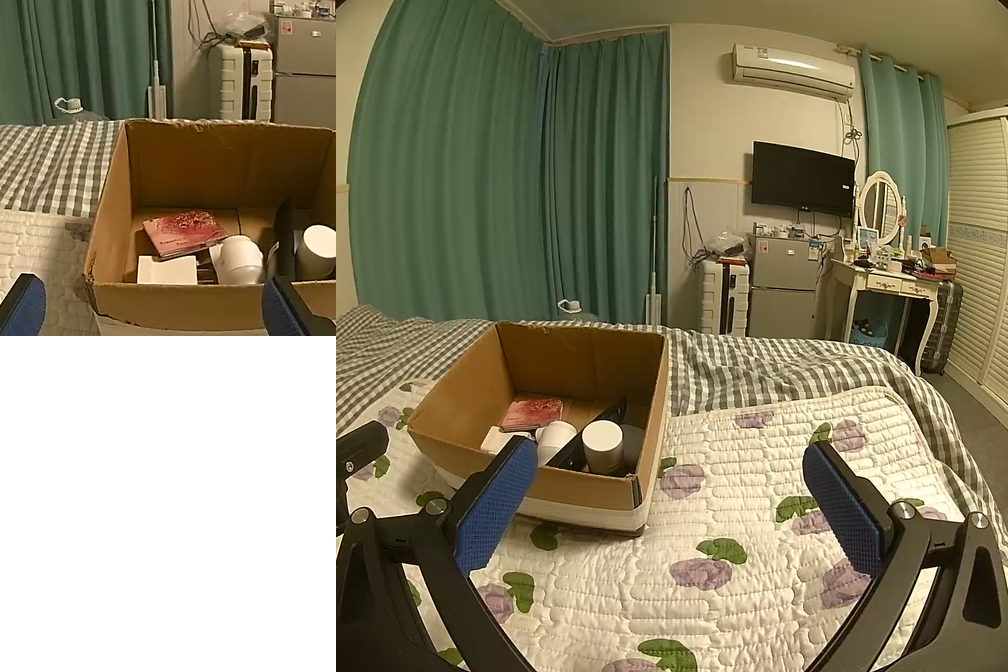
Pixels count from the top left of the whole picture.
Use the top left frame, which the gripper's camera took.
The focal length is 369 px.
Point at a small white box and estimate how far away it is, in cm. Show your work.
Pixel: (167, 269)
Edge pixels: (137, 270), (196, 270)
Apparent span = 196 - 137 = 59 px
Actual span ≈ 5.2 cm
Distance from the camera = focal length * actual span / apparent span = 369 * 5.2 / 59 = 32.5 cm
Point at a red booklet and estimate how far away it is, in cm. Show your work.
Pixel: (184, 232)
Edge pixels: (151, 241), (220, 224)
Apparent span = sqrt((220 - 151)^2 + (241 - 224)^2) = 71 px
Actual span ≈ 7.0 cm
Distance from the camera = focal length * actual span / apparent span = 369 * 7.0 / 71 = 36.4 cm
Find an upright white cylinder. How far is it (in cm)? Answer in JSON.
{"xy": [318, 250], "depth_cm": 26.5}
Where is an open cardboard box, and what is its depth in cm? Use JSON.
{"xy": [243, 303], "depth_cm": 21.3}
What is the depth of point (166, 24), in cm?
204.4
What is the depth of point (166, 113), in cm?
231.3
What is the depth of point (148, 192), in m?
0.399
